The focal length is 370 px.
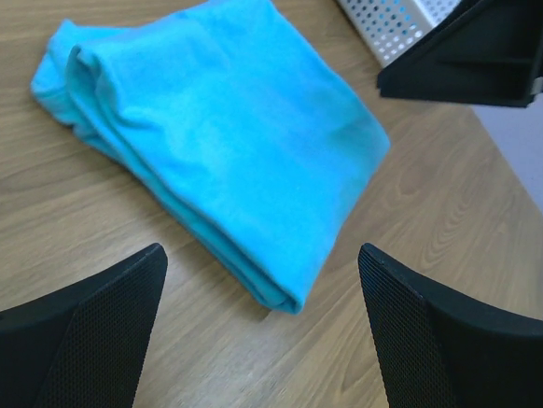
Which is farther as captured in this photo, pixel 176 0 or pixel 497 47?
pixel 176 0

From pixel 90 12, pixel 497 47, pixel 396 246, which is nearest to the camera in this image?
pixel 497 47

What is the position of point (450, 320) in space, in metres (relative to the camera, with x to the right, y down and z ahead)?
(0.036, 0.024, 0.073)

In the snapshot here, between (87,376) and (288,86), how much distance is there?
26.6cm

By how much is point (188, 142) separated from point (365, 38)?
36.2 centimetres

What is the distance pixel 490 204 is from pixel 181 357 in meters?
0.494

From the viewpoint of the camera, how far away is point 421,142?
46.8cm

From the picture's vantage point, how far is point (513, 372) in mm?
53

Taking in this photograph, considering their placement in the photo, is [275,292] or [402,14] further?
[402,14]

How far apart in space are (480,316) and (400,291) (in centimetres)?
2.7

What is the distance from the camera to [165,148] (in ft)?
0.667

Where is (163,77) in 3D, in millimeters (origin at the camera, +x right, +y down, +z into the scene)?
(-65, -76, 221)

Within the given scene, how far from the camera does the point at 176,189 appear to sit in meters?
0.203

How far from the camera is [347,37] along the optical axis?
0.467m

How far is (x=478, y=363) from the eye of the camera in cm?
6.2

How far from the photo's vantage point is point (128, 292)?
0.370ft

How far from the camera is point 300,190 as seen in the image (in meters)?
0.252

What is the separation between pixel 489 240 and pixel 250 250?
0.398 metres

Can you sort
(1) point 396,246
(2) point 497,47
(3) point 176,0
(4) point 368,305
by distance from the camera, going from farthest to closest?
(1) point 396,246 → (3) point 176,0 → (2) point 497,47 → (4) point 368,305

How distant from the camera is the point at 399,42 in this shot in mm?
445

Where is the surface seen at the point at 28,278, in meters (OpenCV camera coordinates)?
(-0.114, 0.035, 0.171)

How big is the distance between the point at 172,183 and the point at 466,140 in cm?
51.9

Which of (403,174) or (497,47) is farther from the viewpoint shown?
(403,174)
